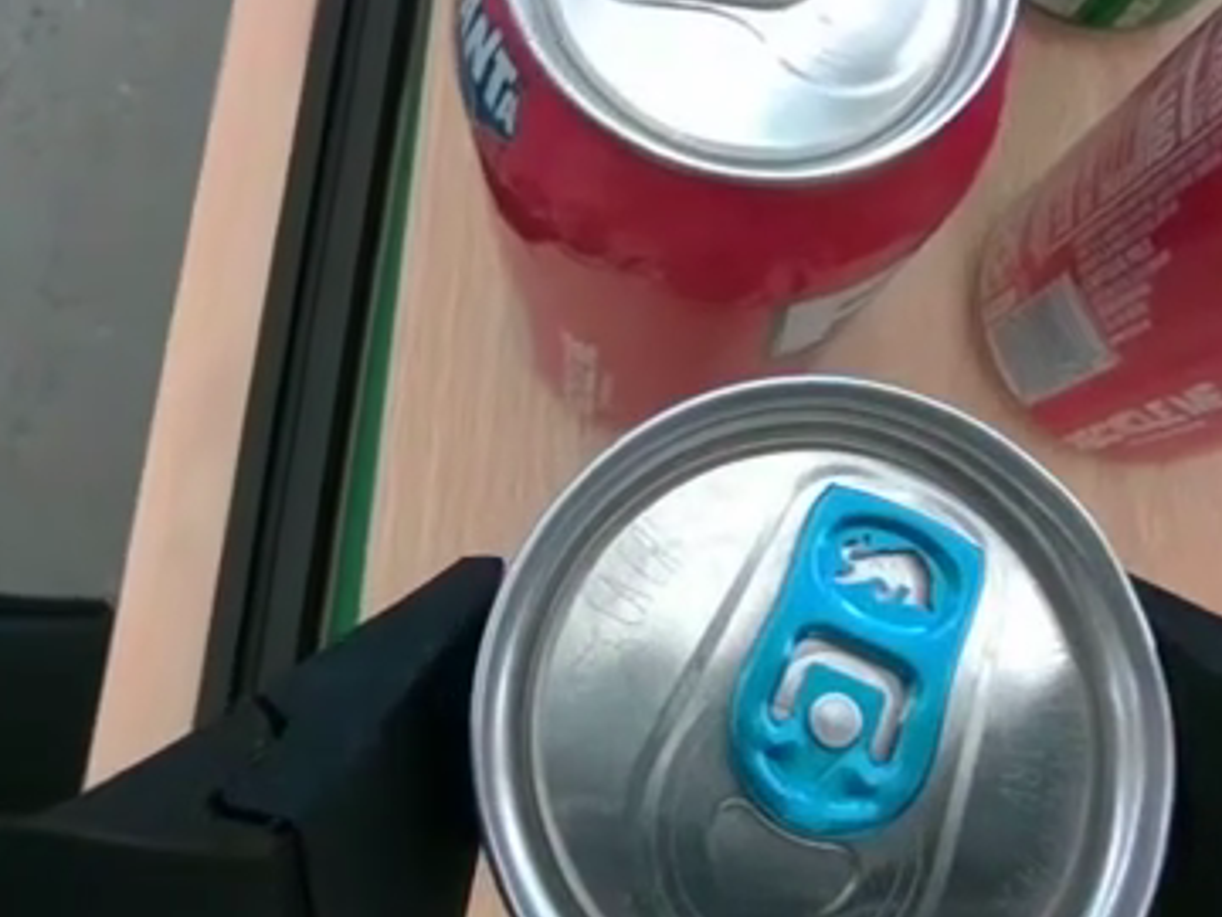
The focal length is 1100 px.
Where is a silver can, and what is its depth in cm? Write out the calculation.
Location: (826, 765)
Opposite edges: (477, 694), (1166, 700)
Span in pixels = sqrt((1166 - 477)^2 + (700 - 694)^2) = 689 px
True span ≈ 5.1 cm
Depth = focal length * true span / span in pixels = 1100 * 5.1 / 689 = 8.1 cm
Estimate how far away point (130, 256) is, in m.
1.096
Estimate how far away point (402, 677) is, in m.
0.078
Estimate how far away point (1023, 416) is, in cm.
24.4
